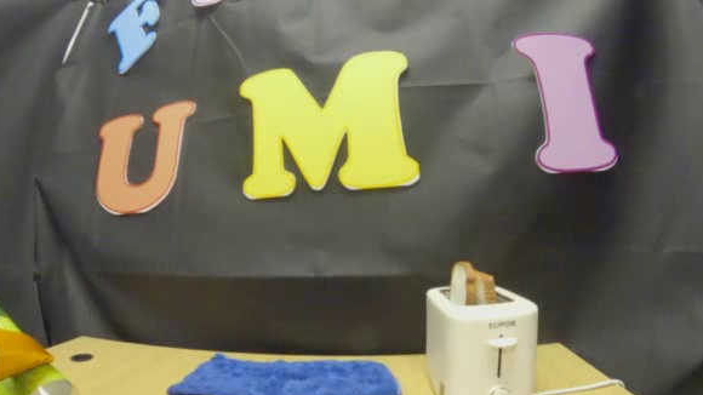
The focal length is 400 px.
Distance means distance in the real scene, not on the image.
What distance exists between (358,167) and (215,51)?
0.540 metres

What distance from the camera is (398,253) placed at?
674mm

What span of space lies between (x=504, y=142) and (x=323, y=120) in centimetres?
34.9

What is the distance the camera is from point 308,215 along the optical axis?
73.3 cm

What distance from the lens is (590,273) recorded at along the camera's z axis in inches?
23.16

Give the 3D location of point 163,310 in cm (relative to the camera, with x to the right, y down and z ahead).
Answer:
(-43.4, 28.1, 78.1)

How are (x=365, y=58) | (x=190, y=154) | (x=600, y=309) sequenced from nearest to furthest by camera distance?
(x=600, y=309), (x=365, y=58), (x=190, y=154)

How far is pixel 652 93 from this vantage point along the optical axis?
55.3 cm

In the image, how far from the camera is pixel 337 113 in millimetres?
754

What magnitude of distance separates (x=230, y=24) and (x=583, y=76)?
0.827 meters

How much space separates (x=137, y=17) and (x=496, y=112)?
3.840 ft

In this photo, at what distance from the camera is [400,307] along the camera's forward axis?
665 mm

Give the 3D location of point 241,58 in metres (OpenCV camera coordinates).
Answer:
(-0.258, -0.386, 0.860)

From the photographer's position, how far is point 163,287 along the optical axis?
0.788 metres

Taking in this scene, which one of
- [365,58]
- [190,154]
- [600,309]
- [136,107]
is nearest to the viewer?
[600,309]

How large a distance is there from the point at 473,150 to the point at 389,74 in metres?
0.240

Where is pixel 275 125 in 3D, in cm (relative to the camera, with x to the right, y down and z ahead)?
(-15.6, -17.3, 79.1)

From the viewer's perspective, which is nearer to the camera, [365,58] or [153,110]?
[365,58]

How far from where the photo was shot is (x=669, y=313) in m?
0.522

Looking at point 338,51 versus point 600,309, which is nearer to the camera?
point 600,309

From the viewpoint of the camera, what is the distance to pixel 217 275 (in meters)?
0.758

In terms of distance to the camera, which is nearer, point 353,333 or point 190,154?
point 353,333

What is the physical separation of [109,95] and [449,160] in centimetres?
99.6
